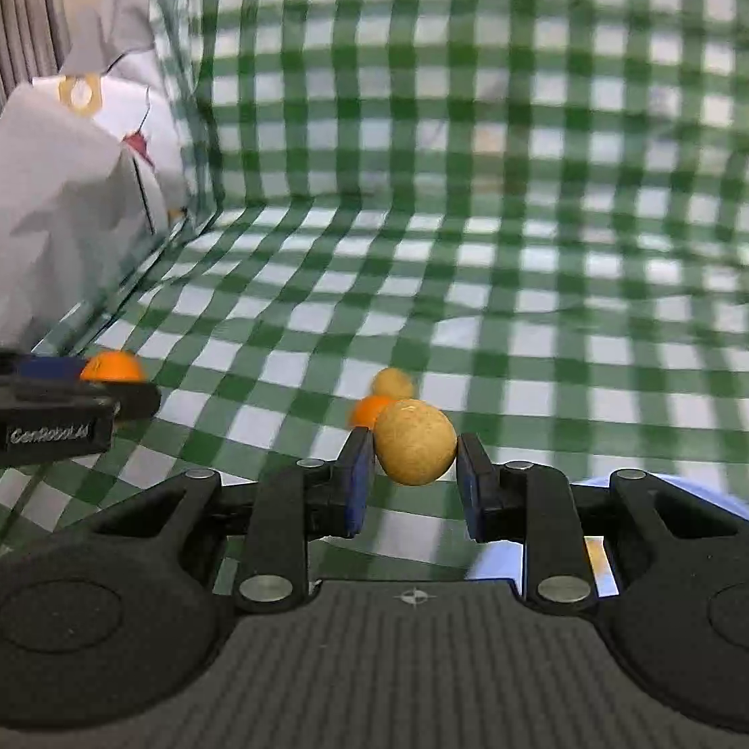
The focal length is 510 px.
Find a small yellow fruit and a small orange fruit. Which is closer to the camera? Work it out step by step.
Small yellow fruit: pixel (414, 436), depth ≈ 13.5 cm
Small orange fruit: pixel (361, 412), depth ≈ 32.9 cm
Comparison: 13.5 < 32.9
Closer to the camera: small yellow fruit
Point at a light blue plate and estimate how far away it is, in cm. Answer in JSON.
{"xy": [501, 561], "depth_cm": 23.0}
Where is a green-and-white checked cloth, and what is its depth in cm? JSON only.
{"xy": [610, 158], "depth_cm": 49.1}
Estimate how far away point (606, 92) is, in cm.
46.2
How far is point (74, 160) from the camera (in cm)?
39.9
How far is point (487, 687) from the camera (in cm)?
4.1
